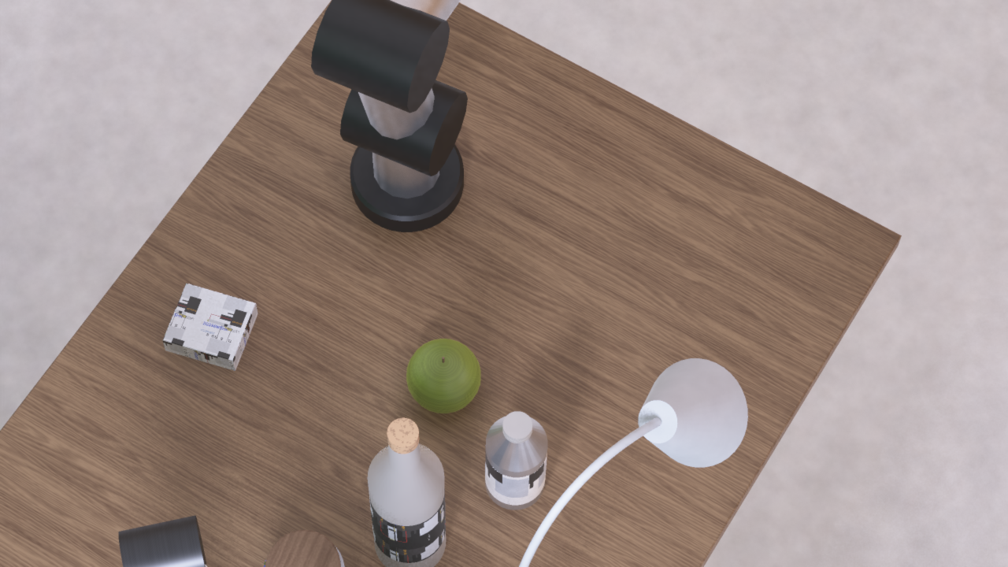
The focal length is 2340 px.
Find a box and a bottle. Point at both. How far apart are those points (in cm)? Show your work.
Box: pixel (210, 327), depth ≈ 255.1 cm
Bottle: pixel (407, 500), depth ≈ 228.0 cm
Offset in the image plane ≈ 27.9 cm
Depth offset = 255.1 - 228.0 = 27.1 cm
Straight-line distance = sqrt(offset in the image plane^2 + depth offset^2) = sqrt(27.9^2 + 27.1^2) = 38.9 cm
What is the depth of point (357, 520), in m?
2.48
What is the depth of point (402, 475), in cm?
225.7
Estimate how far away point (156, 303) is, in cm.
259.4
